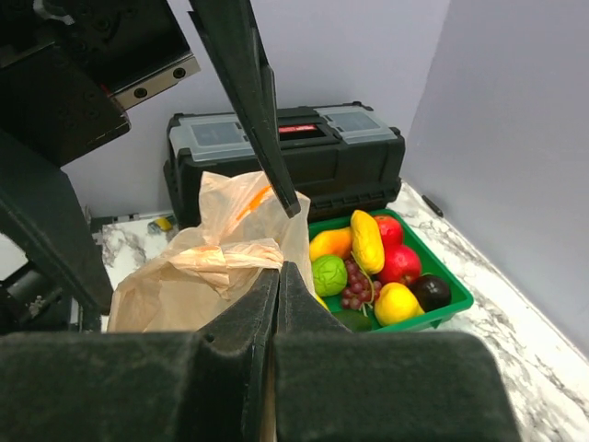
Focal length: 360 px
What's the along-axis gap between the gripper tips and the green fruit at [329, 275]?
=> About 8.9 in along the axis.
Operator check: the plastic bag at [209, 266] left or right of TCP?
=> I'd say left.
I need to line up with the green fruit at [329, 275]. How far sideways?
=> Should be 2.4 in to the right.
